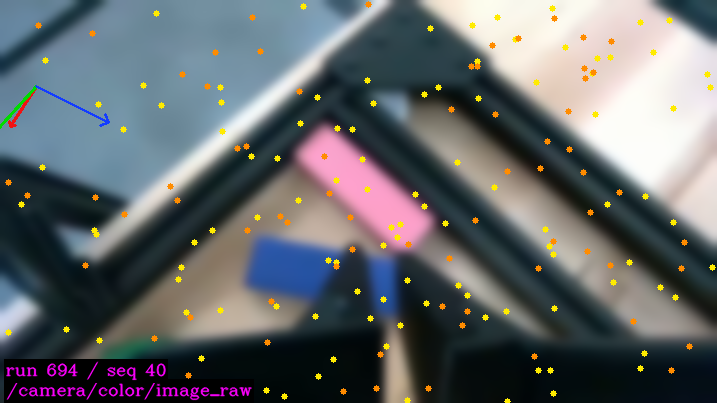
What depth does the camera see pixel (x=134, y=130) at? 113.5 cm.
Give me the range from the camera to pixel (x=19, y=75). 119.9 cm.
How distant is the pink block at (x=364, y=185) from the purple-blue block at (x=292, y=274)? 5.3 cm.
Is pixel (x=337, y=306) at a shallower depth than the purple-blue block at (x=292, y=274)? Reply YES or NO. YES.
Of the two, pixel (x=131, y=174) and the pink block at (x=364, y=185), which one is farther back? Pixel (x=131, y=174).
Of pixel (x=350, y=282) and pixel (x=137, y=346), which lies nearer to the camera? Pixel (x=350, y=282).
